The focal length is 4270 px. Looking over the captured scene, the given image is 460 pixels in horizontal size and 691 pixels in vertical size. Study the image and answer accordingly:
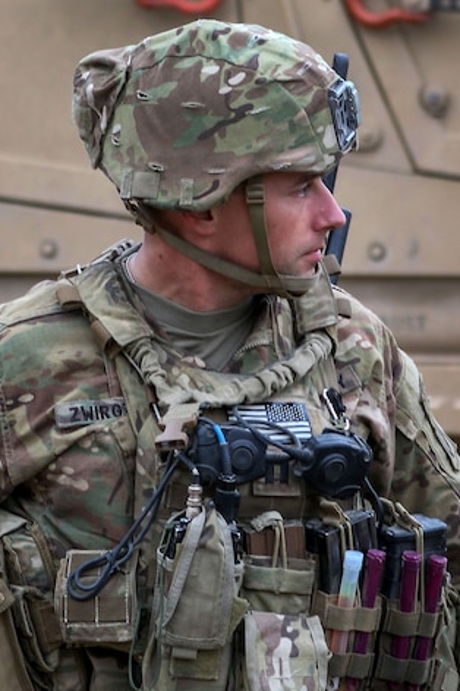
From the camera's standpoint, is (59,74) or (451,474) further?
(59,74)

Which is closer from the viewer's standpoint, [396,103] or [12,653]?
[12,653]

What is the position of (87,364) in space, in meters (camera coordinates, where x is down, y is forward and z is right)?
(0.02, 5.57, -0.19)

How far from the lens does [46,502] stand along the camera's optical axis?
556 cm

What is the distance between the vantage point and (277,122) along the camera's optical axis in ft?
18.0

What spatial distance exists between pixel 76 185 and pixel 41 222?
12 cm

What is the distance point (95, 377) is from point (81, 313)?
0.39 ft

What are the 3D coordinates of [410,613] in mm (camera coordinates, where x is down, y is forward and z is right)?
(353, 5624, 239)

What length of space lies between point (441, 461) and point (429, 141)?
11.5 feet

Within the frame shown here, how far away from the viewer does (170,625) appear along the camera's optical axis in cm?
527

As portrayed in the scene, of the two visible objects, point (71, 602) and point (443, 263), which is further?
point (443, 263)

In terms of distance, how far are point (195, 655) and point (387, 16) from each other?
4.21m

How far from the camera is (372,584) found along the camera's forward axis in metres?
5.57

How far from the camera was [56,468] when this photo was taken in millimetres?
5509

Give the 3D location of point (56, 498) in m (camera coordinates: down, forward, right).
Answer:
(0.20, 5.52, -0.22)

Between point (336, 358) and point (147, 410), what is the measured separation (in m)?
0.36

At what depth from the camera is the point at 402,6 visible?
932 centimetres

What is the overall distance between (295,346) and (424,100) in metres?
3.67

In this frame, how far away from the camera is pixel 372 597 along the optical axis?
5585 mm

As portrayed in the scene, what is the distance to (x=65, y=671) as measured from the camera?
5519 millimetres

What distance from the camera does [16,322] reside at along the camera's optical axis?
5.62 meters
